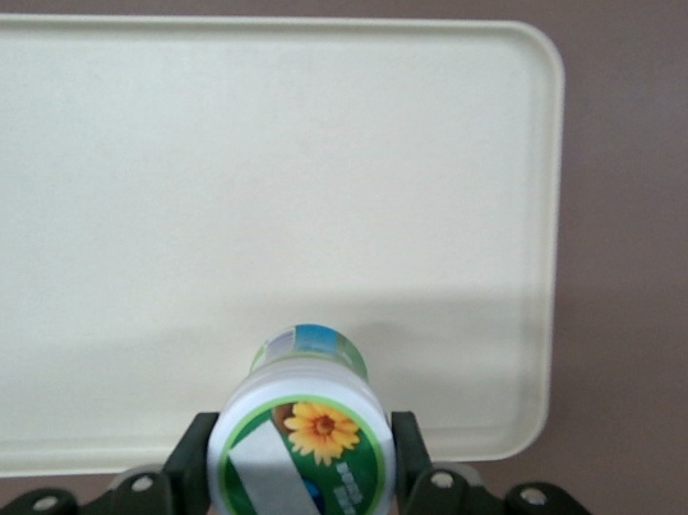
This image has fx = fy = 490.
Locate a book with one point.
I don't see the book anywhere in the frame.

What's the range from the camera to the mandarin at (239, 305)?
I don't see a mandarin.

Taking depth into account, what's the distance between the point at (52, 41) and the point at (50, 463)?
10.1 in

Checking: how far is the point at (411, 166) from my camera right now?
11.9 in

